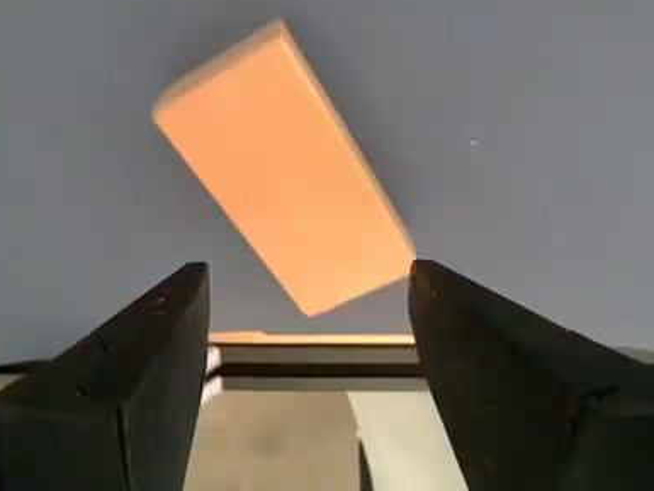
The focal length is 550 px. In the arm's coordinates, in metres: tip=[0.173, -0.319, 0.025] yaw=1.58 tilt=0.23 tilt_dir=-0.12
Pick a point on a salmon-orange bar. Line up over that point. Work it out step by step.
Salmon-orange bar: at (284, 170)
Spot straight below the gripper: (304, 218)
Offset right in the picture ≈ -0.005 m
Offset up in the picture ≈ 0.013 m
Picture right, in the arm's axes = (cos(yaw), sin(yaw)) = (cos(1.58), sin(1.58)) = (-0.009, 1.000)
Picture up, in the arm's axes = (-sin(yaw), cos(yaw)) = (-1.000, -0.009)
Move = offset right × picture right + offset up × picture up = -0.005 × (-0.009, 1.000) + 0.013 × (-1.000, -0.009) = (-0.013, -0.005) m
Goal = tip + move = (0.173, -0.319) + (-0.013, -0.005) = (0.160, -0.324) m
Length of the move = √((-0.013)² + (-0.005)²) = 0.014 m
Lined up to begin with (within 0.02 m)? 0.014 < 0.02, so yes
